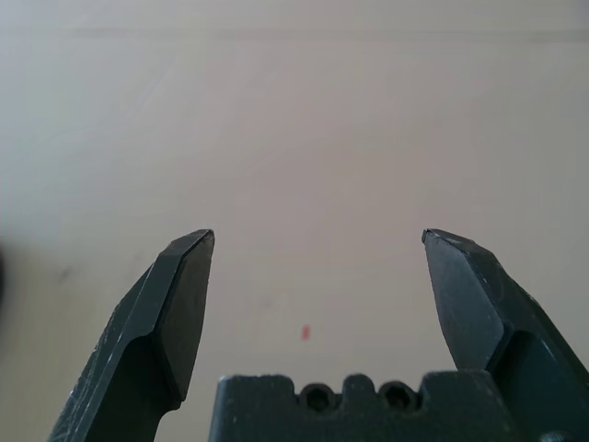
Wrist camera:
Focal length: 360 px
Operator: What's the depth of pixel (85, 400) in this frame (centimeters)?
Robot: Approximately 6.3cm.
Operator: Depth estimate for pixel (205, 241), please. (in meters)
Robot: The camera is 0.112m from pixel (205, 241).
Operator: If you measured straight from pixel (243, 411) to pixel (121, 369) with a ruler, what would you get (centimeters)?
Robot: It comes to 2.8cm.
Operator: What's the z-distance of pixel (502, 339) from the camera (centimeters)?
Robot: 7.6cm.
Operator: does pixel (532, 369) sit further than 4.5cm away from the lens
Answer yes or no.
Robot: Yes
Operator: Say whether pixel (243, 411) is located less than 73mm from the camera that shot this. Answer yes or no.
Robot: Yes
